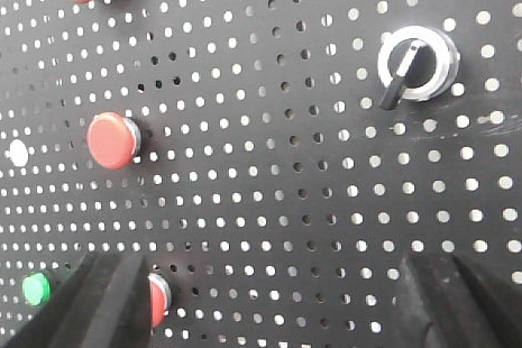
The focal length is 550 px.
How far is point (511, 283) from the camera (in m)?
0.270
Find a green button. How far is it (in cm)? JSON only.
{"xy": [36, 285], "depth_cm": 44.6}
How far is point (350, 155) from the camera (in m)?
0.301
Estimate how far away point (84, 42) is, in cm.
38.5
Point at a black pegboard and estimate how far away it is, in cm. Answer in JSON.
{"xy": [276, 194], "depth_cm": 33.0}
